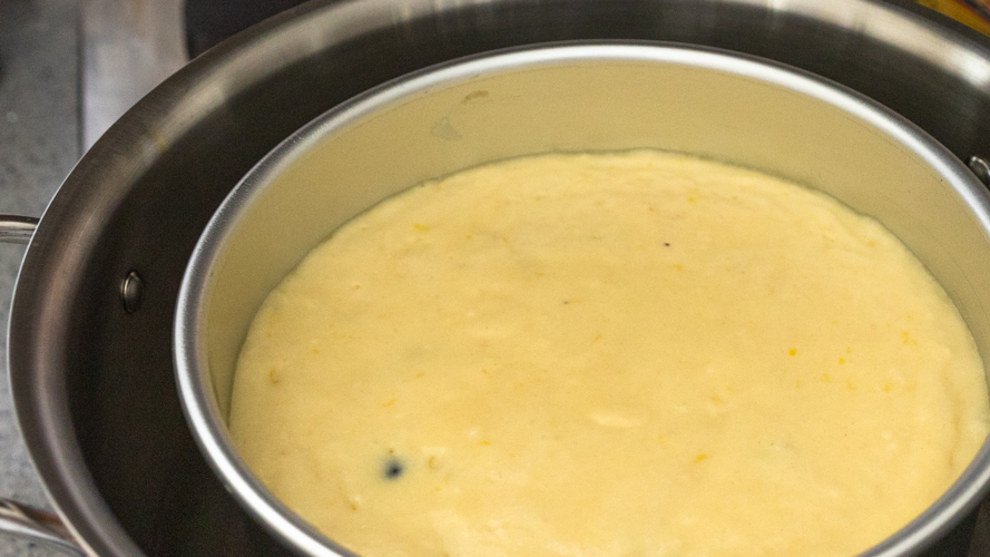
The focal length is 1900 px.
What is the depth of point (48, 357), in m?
0.416
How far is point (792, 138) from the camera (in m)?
0.525
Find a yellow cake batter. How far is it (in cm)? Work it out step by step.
Location: (609, 386)
Opposite edges: (236, 386), (981, 380)
Apparent size = sqrt((981 - 236)^2 + (386 - 380)^2) = 745 px
Physical size: about 19.1 cm
Depth = focal length * physical size / apparent size = 1900 * 19.1 / 745 = 48.7 cm
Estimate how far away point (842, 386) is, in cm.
48.6
